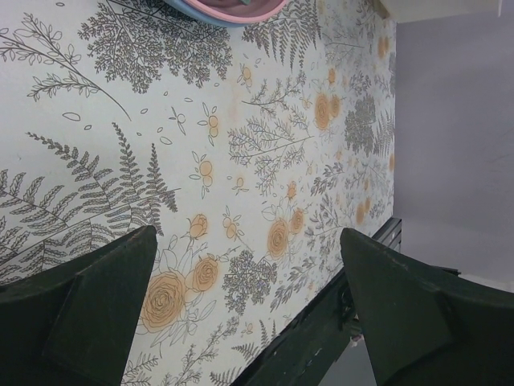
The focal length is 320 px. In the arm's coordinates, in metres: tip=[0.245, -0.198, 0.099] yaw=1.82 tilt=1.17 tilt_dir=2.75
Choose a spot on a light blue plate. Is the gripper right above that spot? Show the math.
Light blue plate: at (211, 19)
Going straight down, the gripper lands at: (141, 220)
Error right in the picture ≈ 0.026 m
Error up in the picture ≈ 0.125 m
Picture right, in the arm's axes = (cos(yaw), sin(yaw)) = (cos(1.82), sin(1.82)) = (-0.247, 0.969)
Picture up, in the arm's axes = (-sin(yaw), cos(yaw)) = (-0.969, -0.247)
Move = error right · picture right + error up · picture up = 0.026 · (-0.247, 0.969) + 0.125 · (-0.969, -0.247) = (-0.128, -0.006) m
Target = tip + move = (0.245, -0.198) + (-0.128, -0.006) = (0.117, -0.204) m
Distance to move = √((-0.128)² + (-0.006)²) = 0.128 m
Lined up (within 0.02 m)? 0.128 ≥ 0.02, so no
